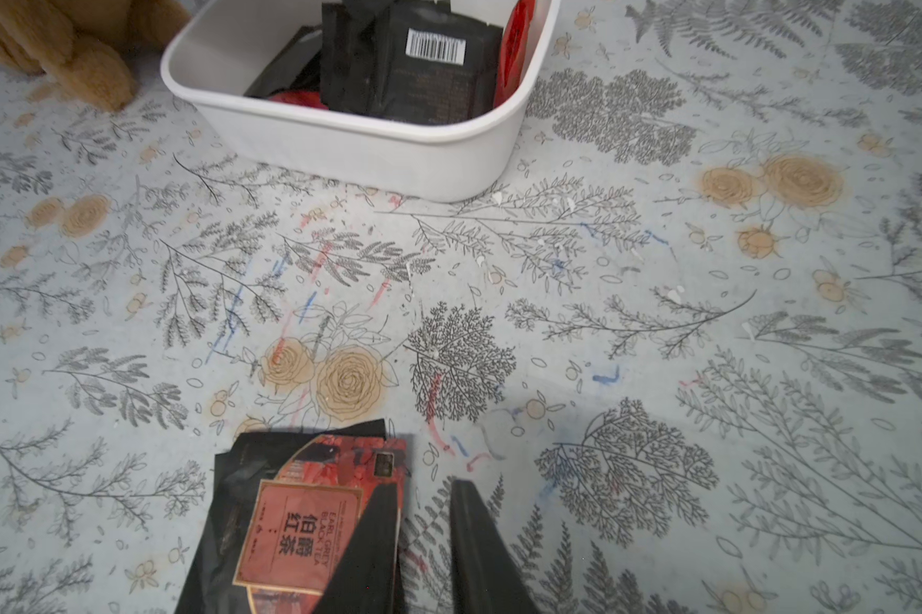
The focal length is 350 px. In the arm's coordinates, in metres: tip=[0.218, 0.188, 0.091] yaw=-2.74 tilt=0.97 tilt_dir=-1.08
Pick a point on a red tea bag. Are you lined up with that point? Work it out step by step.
Red tea bag: pixel (517, 30)
Going straight down, the gripper lands at: (447, 502)
Error right in the picture ~ 0.054 m
Error up in the picture ~ 0.241 m
Picture right, in the arm's axes = (cos(yaw), sin(yaw)) = (cos(-2.74), sin(-2.74)) = (-0.920, -0.391)
Picture up, in the arm's axes = (-sin(yaw), cos(yaw)) = (0.391, -0.920)
Move = error right * picture right + error up * picture up = 0.054 * (-0.920, -0.391) + 0.241 * (0.391, -0.920) = (0.045, -0.243) m
Target = tip + move = (0.218, 0.188) + (0.045, -0.243) = (0.263, -0.055) m
Length of the move = sqrt(0.045**2 + (-0.243)**2) = 0.247 m
Lined up (within 0.02 m)? 0.247 >= 0.02, so no
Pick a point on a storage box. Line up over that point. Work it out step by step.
Storage box: pixel (440, 163)
Going straight down, the gripper lands at: (447, 502)
Error right in the picture ~ 0.004 m
Error up in the picture ~ 0.154 m
Picture right, in the arm's axes = (cos(yaw), sin(yaw)) = (cos(-2.74), sin(-2.74)) = (-0.920, -0.391)
Picture up, in the arm's axes = (-sin(yaw), cos(yaw)) = (0.391, -0.920)
Move = error right * picture right + error up * picture up = 0.004 * (-0.920, -0.391) + 0.154 * (0.391, -0.920) = (0.057, -0.143) m
Target = tip + move = (0.218, 0.188) + (0.057, -0.143) = (0.275, 0.045) m
Length of the move = sqrt(0.057**2 + (-0.143)**2) = 0.154 m
Already lined up (within 0.02 m)? 0.154 >= 0.02, so no
